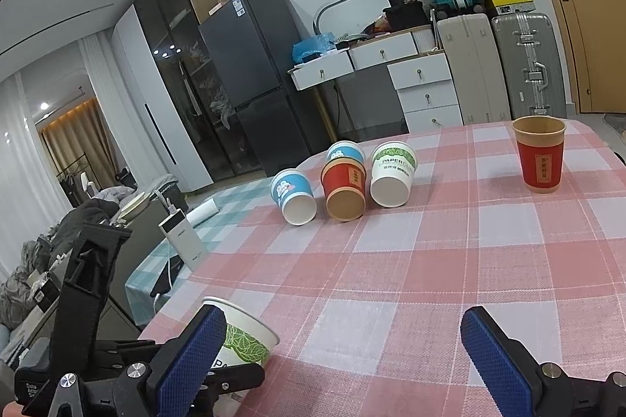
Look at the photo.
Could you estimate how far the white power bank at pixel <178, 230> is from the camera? about 0.653 metres
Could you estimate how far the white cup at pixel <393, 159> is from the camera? about 0.388 metres
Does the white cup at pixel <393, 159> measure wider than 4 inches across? nope
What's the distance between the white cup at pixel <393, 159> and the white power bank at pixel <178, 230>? about 0.564 metres
